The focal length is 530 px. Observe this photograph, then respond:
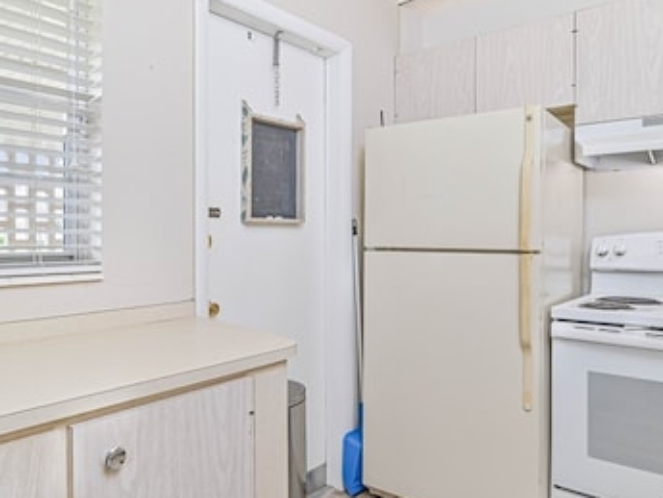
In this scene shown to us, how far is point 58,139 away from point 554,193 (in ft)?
5.93

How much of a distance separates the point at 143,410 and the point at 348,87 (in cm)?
193

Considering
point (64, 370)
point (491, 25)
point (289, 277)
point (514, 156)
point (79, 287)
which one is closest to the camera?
point (64, 370)

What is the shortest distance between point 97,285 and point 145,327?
0.19 metres

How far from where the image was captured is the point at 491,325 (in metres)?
2.12

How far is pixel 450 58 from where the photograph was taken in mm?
2650

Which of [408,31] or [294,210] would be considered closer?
[294,210]

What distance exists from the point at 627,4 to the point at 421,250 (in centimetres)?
127

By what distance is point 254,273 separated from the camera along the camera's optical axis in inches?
90.3

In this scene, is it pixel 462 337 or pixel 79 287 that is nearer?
pixel 79 287

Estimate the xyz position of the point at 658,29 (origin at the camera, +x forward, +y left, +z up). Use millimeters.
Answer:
(2052, -1263, 846)

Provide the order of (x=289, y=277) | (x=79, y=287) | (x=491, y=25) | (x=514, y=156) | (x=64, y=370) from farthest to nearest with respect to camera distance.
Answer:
1. (x=491, y=25)
2. (x=289, y=277)
3. (x=514, y=156)
4. (x=79, y=287)
5. (x=64, y=370)

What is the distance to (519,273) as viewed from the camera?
6.67 ft

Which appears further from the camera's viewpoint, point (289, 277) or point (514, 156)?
point (289, 277)

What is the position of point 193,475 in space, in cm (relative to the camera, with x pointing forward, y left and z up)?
(117, 30, -50)

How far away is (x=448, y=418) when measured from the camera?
7.34 ft

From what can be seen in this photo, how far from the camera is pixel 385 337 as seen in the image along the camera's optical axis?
2437mm

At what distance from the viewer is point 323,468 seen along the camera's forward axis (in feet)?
8.44

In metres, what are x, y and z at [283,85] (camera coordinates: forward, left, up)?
(2.43, 0.22, 0.74)

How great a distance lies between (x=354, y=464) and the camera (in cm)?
252

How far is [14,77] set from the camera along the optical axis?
150 centimetres

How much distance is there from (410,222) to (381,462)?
1.11 meters

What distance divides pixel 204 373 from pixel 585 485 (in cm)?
158
